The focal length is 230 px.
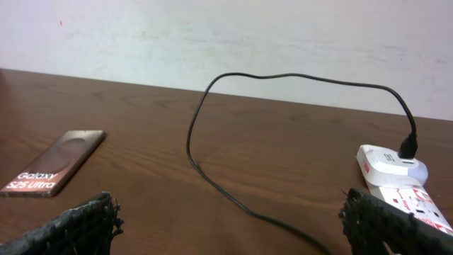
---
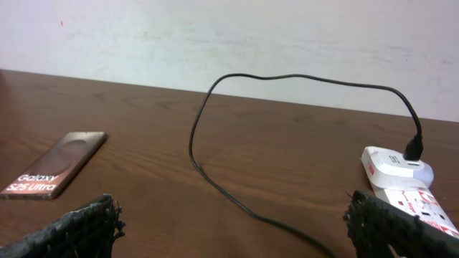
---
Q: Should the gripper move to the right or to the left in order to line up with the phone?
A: Left
